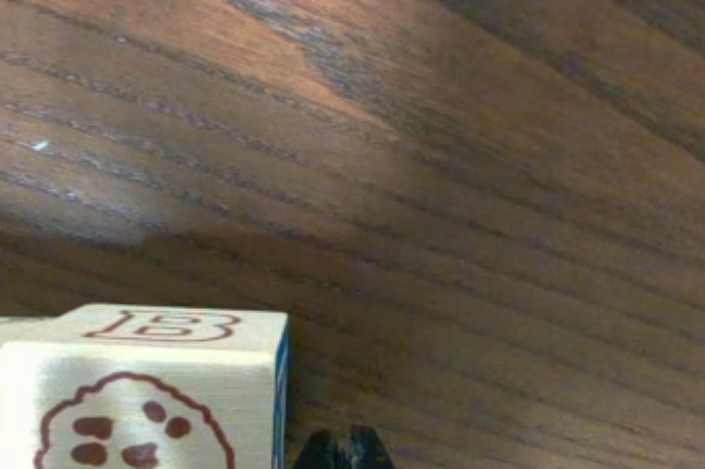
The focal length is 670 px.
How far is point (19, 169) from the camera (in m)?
0.10
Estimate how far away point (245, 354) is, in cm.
8.0
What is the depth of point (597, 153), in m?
0.11
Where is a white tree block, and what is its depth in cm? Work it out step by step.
Location: (142, 387)
Endpoints: (1, 450), (280, 462)
Size in the image = sqrt((280 - 1)^2 + (462 - 450)^2) = 279 px
Real size ≈ 3.2 cm
Distance = focal length * real size / size in the image = 670 * 3.2 / 279 = 7.7 cm
